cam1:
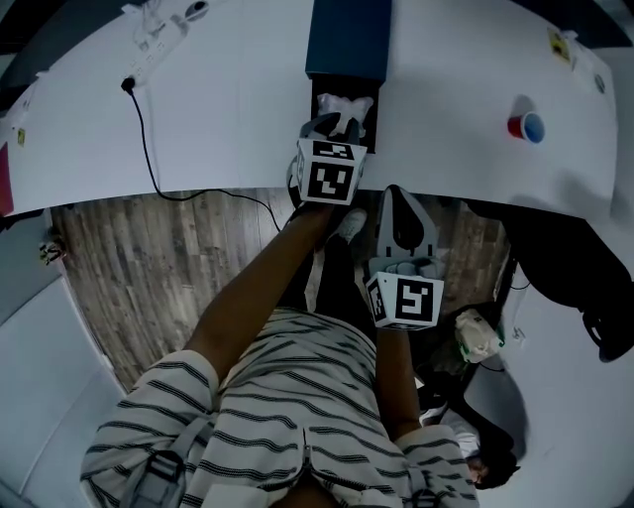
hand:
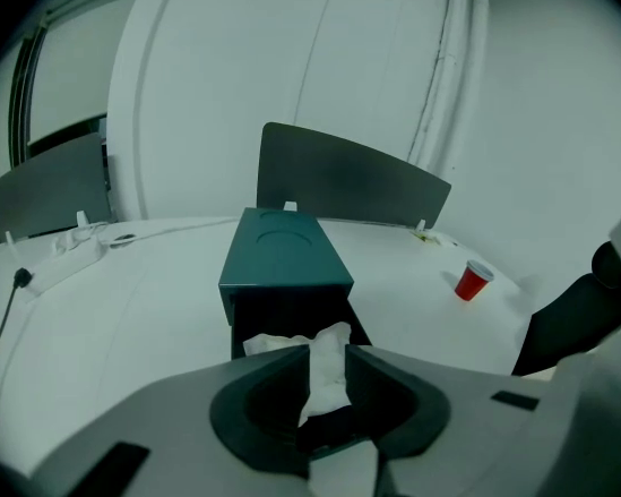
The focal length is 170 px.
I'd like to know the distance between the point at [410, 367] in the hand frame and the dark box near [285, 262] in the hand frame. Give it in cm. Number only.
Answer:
17.4
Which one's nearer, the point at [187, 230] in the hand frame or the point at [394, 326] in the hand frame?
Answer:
point at [394, 326] in the hand frame
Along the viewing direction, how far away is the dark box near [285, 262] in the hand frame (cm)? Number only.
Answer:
21.1
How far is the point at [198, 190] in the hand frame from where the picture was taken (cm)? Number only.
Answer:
47.5
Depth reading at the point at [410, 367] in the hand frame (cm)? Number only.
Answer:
6.0
